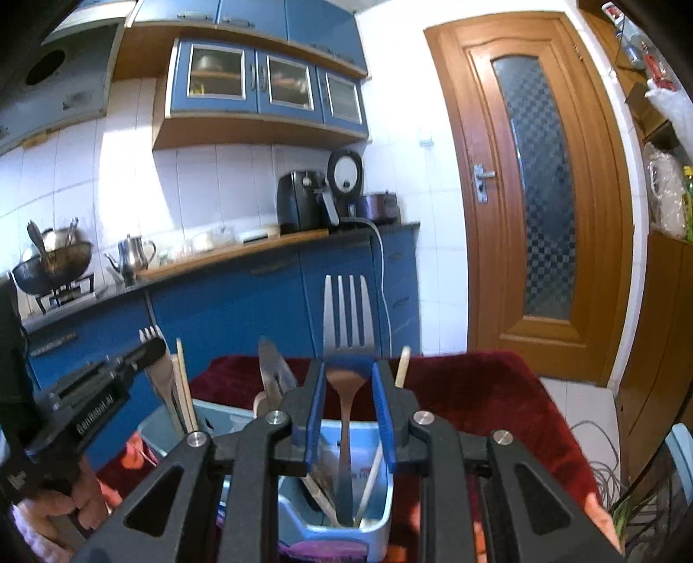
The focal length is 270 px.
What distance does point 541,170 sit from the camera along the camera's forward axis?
2.692ft

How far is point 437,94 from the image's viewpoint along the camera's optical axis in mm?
987

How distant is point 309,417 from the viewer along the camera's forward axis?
0.080 meters

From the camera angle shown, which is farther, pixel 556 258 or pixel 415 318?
pixel 415 318

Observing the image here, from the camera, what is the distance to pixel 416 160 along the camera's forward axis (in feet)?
3.973

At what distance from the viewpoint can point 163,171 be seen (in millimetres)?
823

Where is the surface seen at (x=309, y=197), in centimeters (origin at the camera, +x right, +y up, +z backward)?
(-15.7, 43.0, -104.0)

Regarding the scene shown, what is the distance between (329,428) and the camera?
16.2 centimetres

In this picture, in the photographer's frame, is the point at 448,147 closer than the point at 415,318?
Yes

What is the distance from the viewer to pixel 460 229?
1190mm

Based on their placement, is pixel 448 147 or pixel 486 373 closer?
pixel 486 373

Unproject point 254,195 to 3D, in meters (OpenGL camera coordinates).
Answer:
(-0.456, 0.517, -1.185)

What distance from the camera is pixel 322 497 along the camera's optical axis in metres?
0.147

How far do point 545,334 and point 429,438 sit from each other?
1.328m

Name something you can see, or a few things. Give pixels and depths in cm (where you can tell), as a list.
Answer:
- pale blue plastic caddy (377, 515)
- steel fork (349, 351): 13.1 cm

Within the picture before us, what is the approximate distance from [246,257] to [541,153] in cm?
124.4

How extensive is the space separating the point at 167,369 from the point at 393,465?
8.08 inches

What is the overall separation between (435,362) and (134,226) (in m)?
1.130
